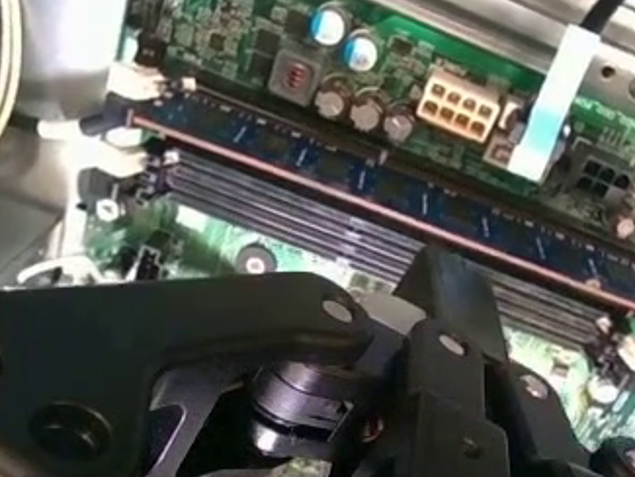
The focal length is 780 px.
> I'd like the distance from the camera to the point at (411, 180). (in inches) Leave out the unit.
7.7
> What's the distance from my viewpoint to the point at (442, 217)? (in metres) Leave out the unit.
0.183
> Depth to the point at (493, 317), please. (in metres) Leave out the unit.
0.140
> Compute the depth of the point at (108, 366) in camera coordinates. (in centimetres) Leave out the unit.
8.2
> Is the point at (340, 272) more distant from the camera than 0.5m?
No.
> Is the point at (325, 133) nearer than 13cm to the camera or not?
No.
